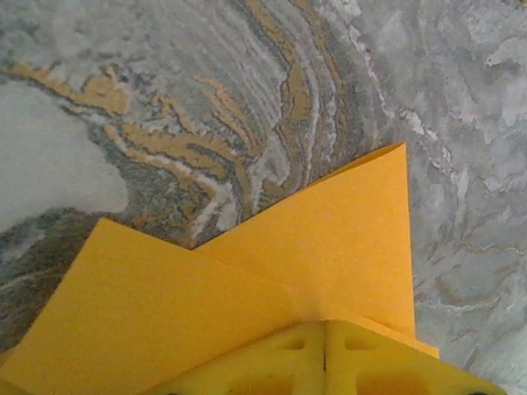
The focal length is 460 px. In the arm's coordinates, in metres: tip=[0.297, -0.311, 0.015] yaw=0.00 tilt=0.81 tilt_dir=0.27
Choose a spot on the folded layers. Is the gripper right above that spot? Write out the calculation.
Folded layers: pixel (332, 233)
Going straight down, the gripper lands at: (314, 343)
Error right in the image ≈ 0.002 m
Error up in the image ≈ 0.024 m
Image right, in the arm's axes = (cos(yaw), sin(yaw)) = (cos(0.00), sin(0.00)) = (1.000, 0.000)
Image up, in the arm's axes = (-sin(yaw), cos(yaw)) = (0.000, 1.000)
Move = error right * image right + error up * image up = 0.002 * (1.000, 0.000) + 0.024 * (0.000, 1.000) = (0.002, 0.024) m
New position = tip + move = (0.297, -0.311) + (0.002, 0.024) = (0.299, -0.287) m
Distance to move = sqrt(0.002^2 + 0.024^2) = 0.024 m
Lined up (within 0.02 m)? 0.024 >= 0.02, so no
